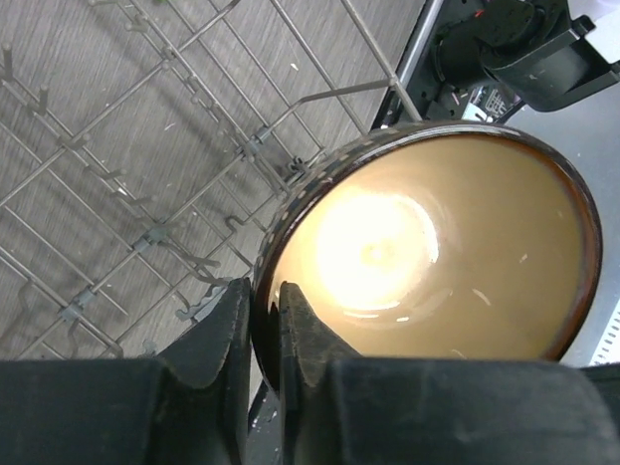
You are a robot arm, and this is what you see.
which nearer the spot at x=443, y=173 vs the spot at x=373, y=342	The spot at x=443, y=173
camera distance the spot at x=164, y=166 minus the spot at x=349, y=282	170 millimetres
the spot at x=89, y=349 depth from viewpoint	355 millimetres
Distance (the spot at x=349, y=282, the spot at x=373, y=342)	27 millimetres
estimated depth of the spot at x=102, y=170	333 millimetres
